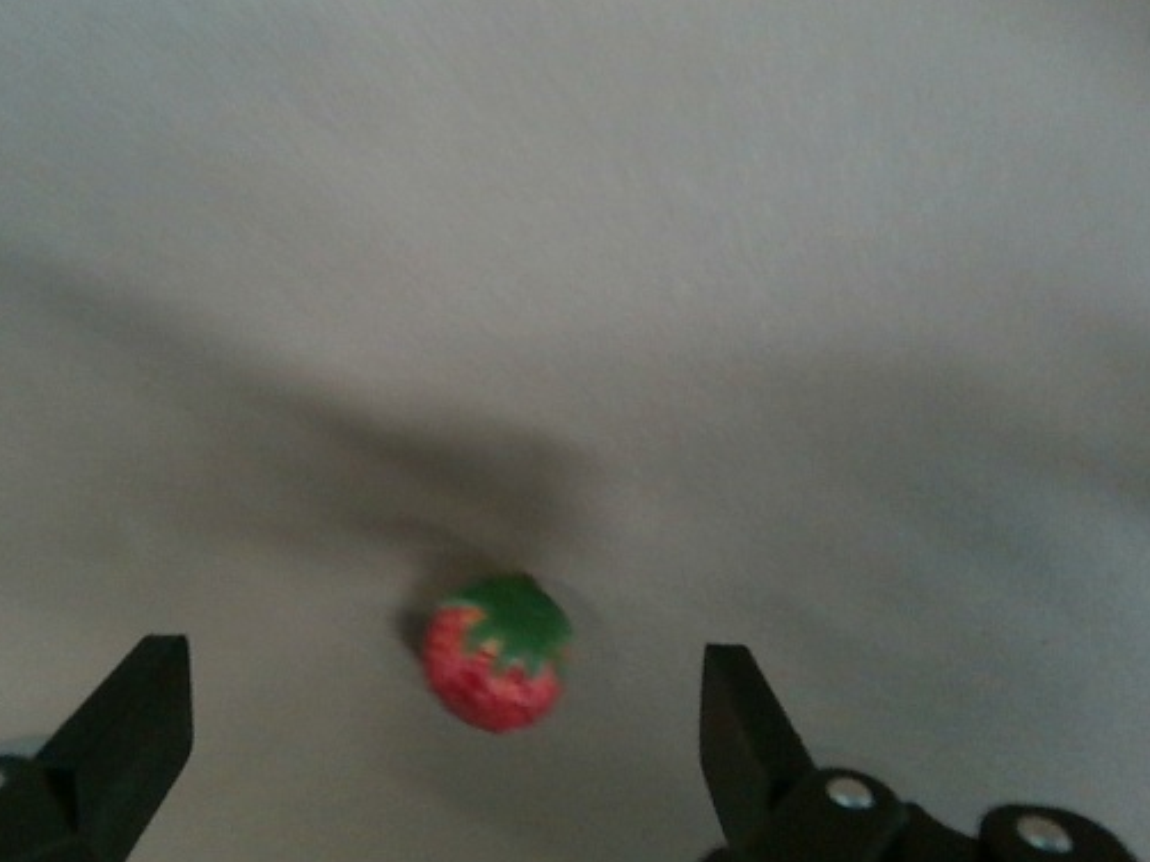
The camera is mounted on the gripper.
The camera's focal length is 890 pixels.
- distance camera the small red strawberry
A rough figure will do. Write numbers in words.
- eighteen centimetres
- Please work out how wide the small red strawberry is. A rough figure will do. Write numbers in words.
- three centimetres
